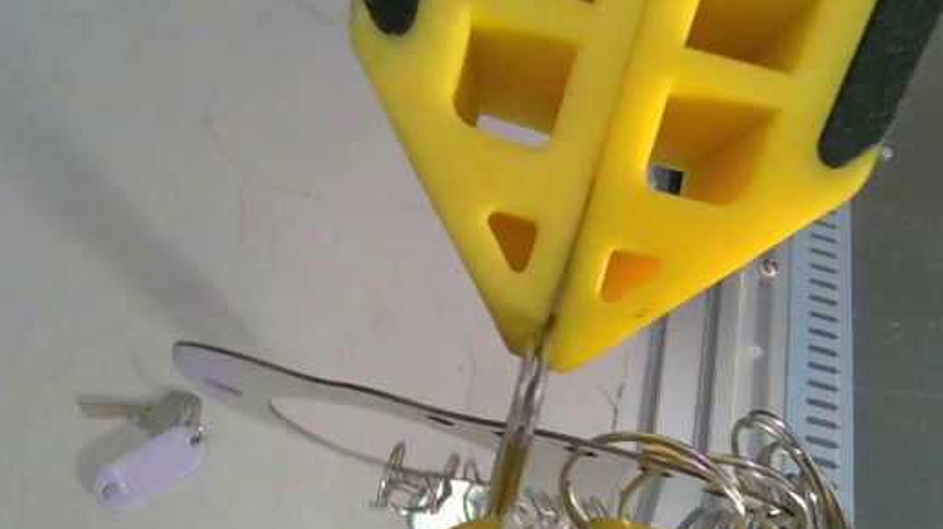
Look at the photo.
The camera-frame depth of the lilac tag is 12.7 in.
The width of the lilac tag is 0.9 in.
